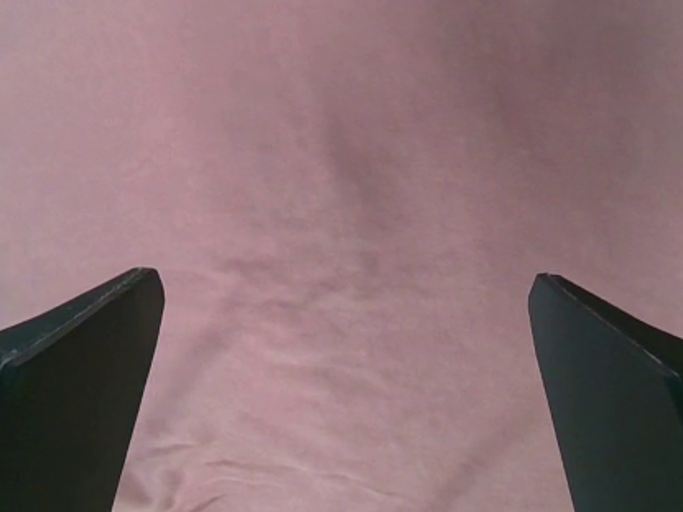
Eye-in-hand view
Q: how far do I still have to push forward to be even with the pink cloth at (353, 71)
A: 87 mm
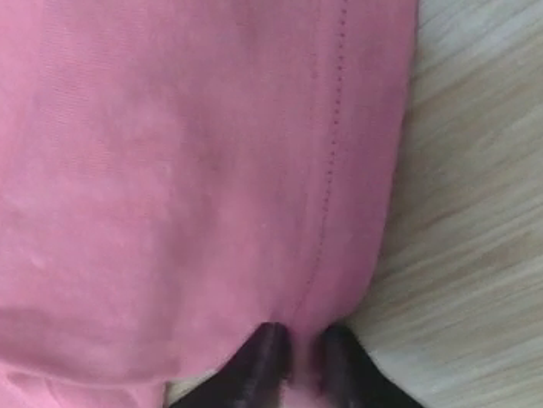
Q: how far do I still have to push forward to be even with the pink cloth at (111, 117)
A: 32 mm
